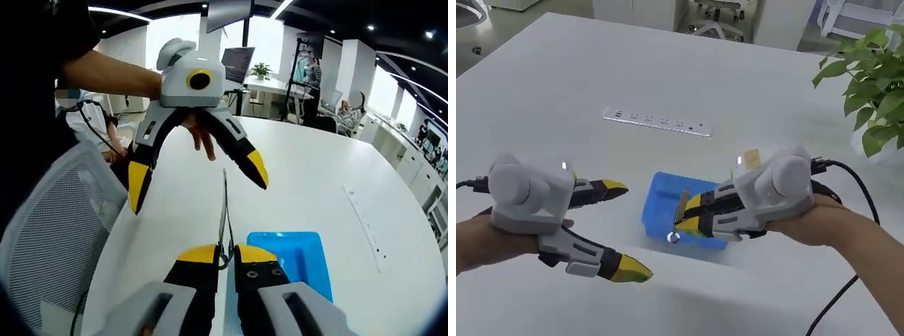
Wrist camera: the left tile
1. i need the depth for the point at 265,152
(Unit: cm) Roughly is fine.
50 centimeters.
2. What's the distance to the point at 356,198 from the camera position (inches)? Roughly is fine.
14 inches.
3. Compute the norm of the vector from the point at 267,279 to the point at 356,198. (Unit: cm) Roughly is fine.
47 centimeters.
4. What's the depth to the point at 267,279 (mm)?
63 millimeters.
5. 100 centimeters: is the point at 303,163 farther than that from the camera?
No.
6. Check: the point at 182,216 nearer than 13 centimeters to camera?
No.
